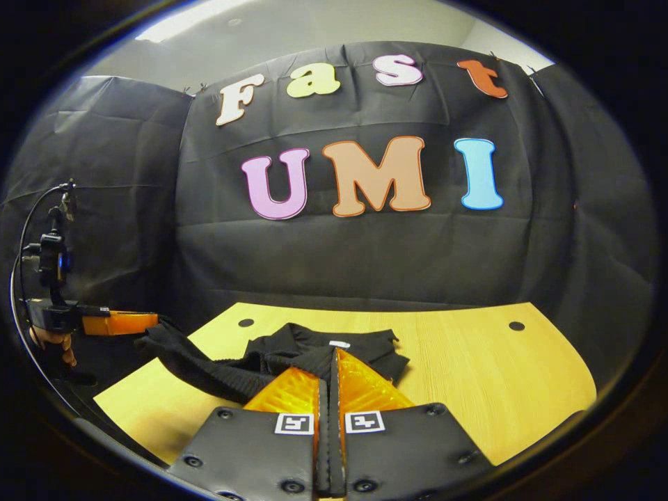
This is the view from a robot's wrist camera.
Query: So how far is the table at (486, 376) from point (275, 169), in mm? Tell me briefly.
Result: Close to 951 millimetres.
